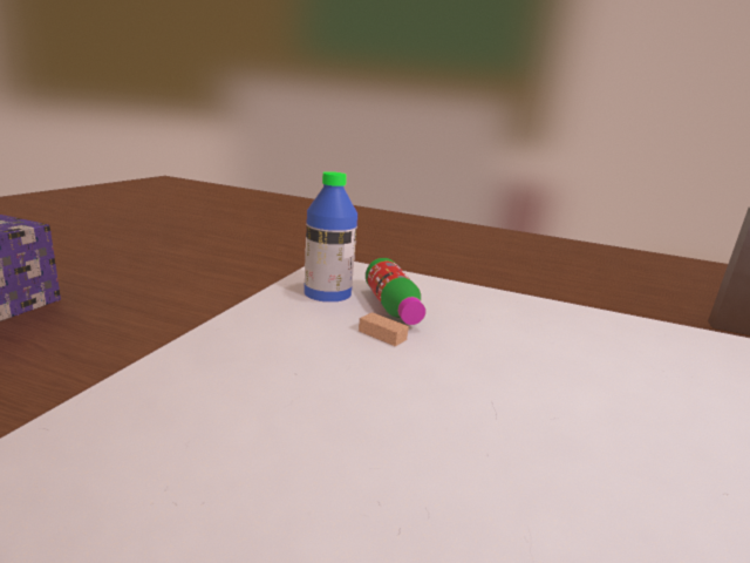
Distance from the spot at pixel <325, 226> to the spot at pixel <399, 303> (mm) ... 132 mm
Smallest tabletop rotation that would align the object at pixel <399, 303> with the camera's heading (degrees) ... 17 degrees
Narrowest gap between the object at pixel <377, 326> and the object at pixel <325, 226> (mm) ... 78 mm
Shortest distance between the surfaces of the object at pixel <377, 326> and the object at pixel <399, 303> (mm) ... 11 mm
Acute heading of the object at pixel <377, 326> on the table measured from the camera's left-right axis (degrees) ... 37 degrees
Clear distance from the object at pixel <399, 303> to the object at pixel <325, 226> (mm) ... 19 mm
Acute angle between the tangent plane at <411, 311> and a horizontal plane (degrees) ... 90 degrees
